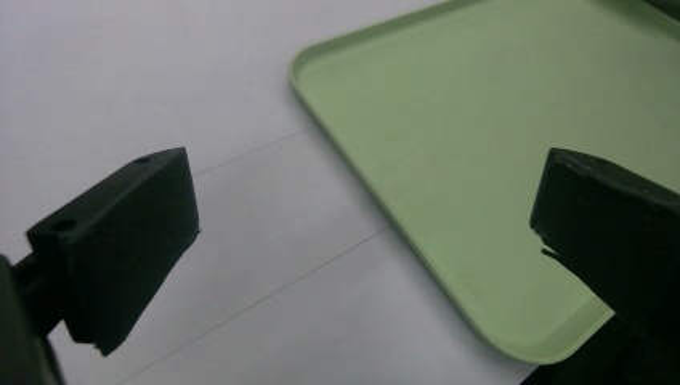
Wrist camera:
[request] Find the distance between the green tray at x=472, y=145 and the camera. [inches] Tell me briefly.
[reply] 10.1 inches.
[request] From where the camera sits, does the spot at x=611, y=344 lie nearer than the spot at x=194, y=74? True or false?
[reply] True
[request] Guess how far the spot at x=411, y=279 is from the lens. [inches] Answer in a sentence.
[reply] The depth is 8.0 inches.
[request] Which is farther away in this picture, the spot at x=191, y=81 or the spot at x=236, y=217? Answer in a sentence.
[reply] The spot at x=191, y=81 is the farther one.
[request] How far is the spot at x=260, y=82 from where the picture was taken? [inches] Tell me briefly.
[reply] Approximately 10.5 inches.
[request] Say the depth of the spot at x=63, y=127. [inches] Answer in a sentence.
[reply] Its depth is about 9.0 inches.
